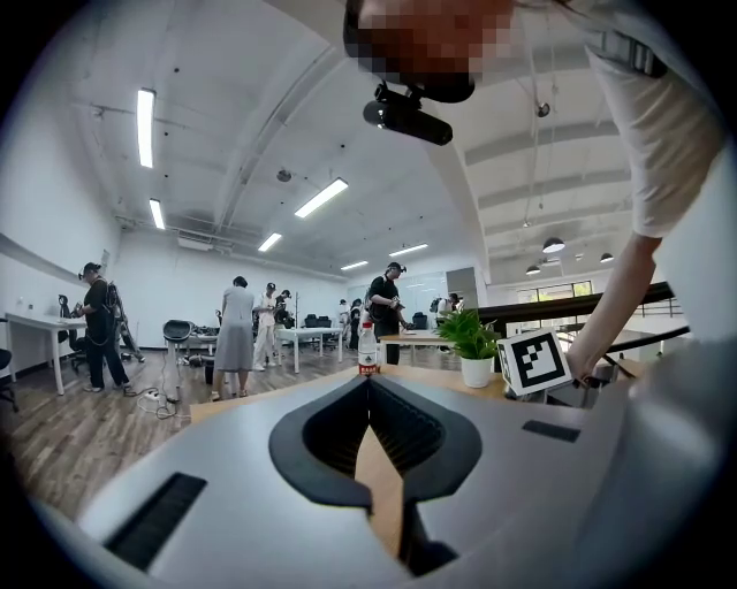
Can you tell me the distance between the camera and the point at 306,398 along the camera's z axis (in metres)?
0.425

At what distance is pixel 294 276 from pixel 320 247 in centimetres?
130.7

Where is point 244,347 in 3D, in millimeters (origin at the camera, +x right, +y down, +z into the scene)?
(-1307, 610, 1595)

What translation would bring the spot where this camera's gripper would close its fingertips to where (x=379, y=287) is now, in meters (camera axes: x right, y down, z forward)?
(0.146, -0.105, 2.025)

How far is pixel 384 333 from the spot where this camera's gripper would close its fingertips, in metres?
2.106

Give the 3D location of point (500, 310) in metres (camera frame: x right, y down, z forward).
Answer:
(0.567, 0.081, 0.634)

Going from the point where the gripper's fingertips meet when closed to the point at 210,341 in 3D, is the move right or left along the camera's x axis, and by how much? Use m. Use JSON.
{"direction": "left", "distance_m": 1.896}

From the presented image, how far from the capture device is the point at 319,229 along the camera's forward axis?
4.569m

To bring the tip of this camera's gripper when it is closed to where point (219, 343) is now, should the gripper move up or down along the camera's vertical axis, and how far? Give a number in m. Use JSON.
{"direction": "down", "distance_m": 0.491}

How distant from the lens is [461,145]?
6.925 feet

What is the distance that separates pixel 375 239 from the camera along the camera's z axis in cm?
529.2

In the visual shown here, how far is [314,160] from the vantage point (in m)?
2.360

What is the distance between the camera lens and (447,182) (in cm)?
126.2

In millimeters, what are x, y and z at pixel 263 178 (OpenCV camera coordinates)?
(-1866, -2028, 2544)

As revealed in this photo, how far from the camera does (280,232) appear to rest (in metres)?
4.509

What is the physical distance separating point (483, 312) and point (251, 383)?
295.8 centimetres

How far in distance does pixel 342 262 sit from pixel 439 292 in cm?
355.3

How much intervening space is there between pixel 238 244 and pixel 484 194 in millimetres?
6300

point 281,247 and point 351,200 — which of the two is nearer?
point 351,200

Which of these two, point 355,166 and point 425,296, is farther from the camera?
point 425,296

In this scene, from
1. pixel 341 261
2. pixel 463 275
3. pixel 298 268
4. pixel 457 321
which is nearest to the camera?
pixel 457 321

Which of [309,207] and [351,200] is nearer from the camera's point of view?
[309,207]

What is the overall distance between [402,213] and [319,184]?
6.696 ft

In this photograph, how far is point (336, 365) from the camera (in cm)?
342.8

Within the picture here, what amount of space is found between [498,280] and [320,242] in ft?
21.183

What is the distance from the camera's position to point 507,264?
17.773 ft

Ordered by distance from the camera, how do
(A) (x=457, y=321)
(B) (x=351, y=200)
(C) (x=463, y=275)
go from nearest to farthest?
(A) (x=457, y=321) → (B) (x=351, y=200) → (C) (x=463, y=275)
